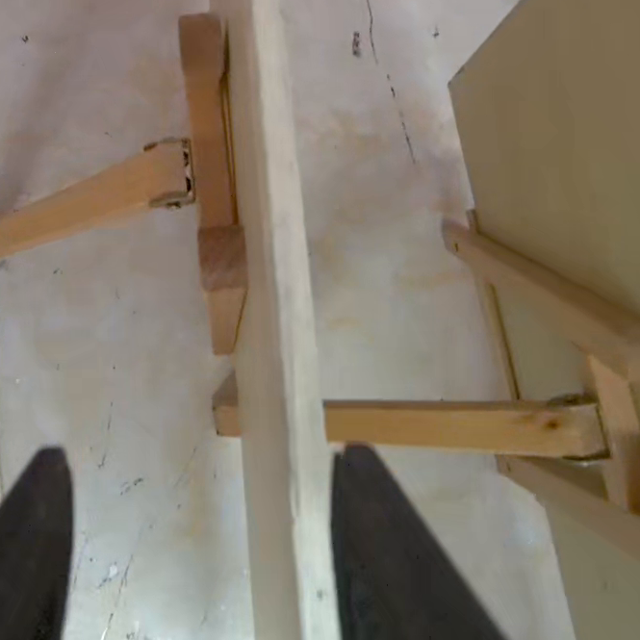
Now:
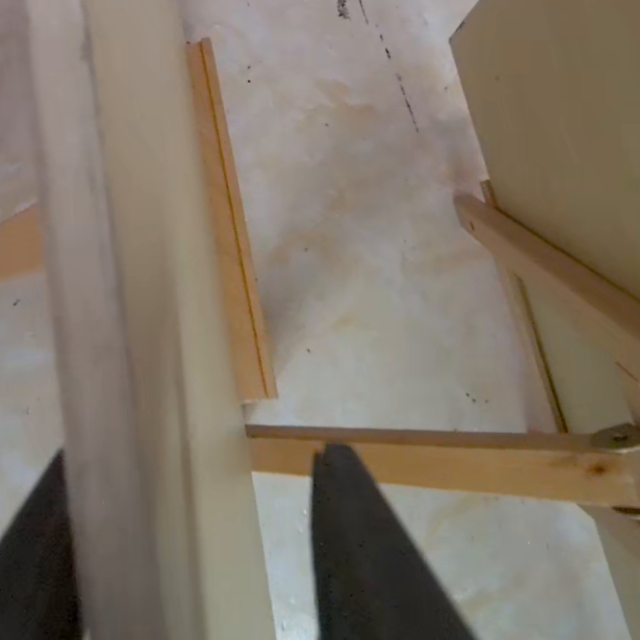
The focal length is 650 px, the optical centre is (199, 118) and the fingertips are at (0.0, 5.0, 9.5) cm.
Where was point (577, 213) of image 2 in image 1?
[547, 225]
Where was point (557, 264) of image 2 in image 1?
[528, 269]
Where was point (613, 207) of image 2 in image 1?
[574, 216]
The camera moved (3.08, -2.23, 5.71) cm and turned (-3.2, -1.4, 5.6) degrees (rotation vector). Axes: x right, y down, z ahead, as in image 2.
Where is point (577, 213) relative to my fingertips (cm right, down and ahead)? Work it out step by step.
Same point in image 1: (547, 225)
Lens distortion: small
Corrected for the turn = (547, 225) rotated by (3.2, 1.4, -5.6) degrees = (573, 154)
Disparity in y = 154 − 213 = -59 px
Pixels from centre = 154 − 118 = 36 px
Depth = (focal length × move down − pixels from centre × move ahead) / disparity = (650 × (-2.23) − 36 × 5.71) / (-59) = (-1449.5 − 205.56) / (-59) = -1655.06 / (-59) = 28.1 cm
Right of the camera ≈ 16.3 cm
Down from the camera ≈ 3.8 cm
Offset = (right, down, depth) − fingertips = (16.3, 3.8, 28.1) − (0.0, 5.0, 9.5) = (16.3, -1.2, 18.6) cm
Between the fingers? no
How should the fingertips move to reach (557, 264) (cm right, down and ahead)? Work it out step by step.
Same point in image 1: (528, 269)
Lens distortion: small
Corrected for the turn = (528, 269) rotated by (3.2, 1.4, -5.6) degrees = (556, 199)
Disparity in y = 199 − 264 = -65 px
Pixels from centre = 199 − 118 = 81 px
Depth = (focal length × move down − pixels from centre × move ahead) / disparity = (650 × (-2.23) − 81 × 5.71) / (-65) = (-1449.5 − 462.51) / (-65) = -1912.01 / (-65) = 29.4 cm
Right of the camera ≈ 16.2 cm
Down from the camera ≈ 6.2 cm
Offset = (right, down, depth) − fingertips = (16.2, 6.2, 29.4) − (0.0, 5.0, 9.5) = (16.2, 1.2, 19.9) cm
Between the fingers? no
